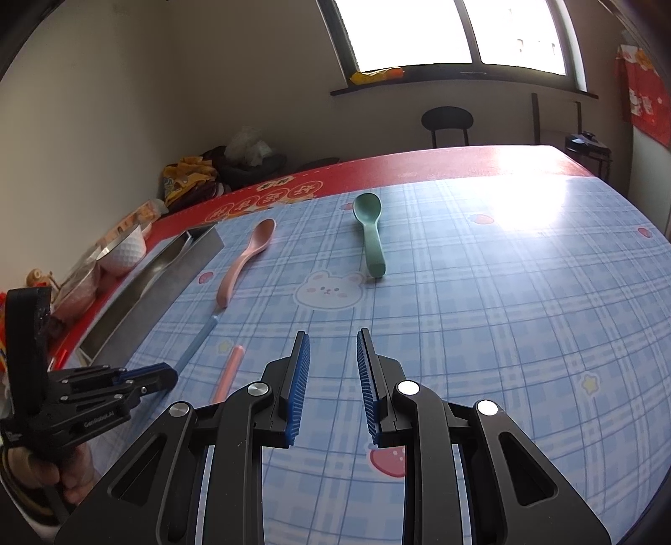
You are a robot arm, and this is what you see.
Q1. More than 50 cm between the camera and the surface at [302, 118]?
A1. Yes.

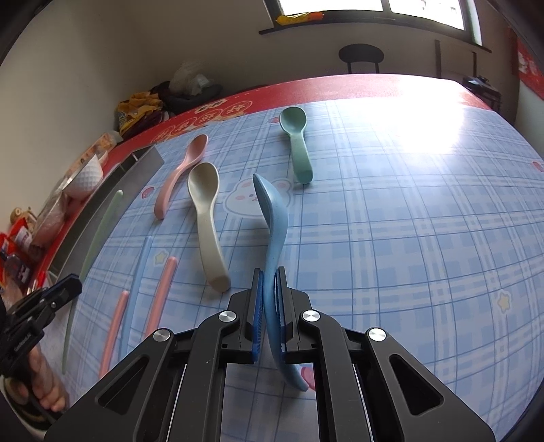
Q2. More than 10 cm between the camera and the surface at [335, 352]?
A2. No.

